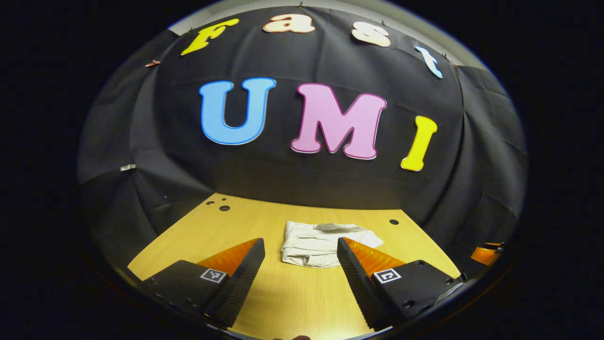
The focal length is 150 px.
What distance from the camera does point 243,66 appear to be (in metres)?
0.413

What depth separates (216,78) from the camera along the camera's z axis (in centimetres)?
42.4

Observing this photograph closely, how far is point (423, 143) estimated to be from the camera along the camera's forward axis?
0.526 metres

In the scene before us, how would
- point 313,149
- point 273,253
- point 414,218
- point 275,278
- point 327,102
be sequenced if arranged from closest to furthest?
1. point 275,278
2. point 273,253
3. point 327,102
4. point 313,149
5. point 414,218

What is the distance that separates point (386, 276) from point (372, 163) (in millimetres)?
588

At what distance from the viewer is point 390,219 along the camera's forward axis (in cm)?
63.7

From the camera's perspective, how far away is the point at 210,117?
1.613ft

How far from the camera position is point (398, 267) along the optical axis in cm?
6.5

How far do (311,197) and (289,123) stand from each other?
388mm

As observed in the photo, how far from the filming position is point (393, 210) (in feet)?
2.389

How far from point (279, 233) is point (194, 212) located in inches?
16.41

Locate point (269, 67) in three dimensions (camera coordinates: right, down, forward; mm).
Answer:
(-118, -449, 422)

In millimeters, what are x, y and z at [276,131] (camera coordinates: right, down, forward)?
(-92, -176, 529)

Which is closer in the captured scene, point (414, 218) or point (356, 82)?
point (356, 82)

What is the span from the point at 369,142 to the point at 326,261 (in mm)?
505

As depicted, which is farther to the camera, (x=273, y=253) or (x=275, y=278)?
(x=273, y=253)

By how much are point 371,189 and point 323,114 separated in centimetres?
43.2

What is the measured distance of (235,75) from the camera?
1.403 feet

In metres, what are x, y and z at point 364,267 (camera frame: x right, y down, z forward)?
(0.046, 0.078, 0.083)

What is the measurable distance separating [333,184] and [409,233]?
0.467 meters

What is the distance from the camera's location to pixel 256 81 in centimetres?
44.4

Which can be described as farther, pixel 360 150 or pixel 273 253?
pixel 360 150

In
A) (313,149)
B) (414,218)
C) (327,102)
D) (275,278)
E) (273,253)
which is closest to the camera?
(275,278)
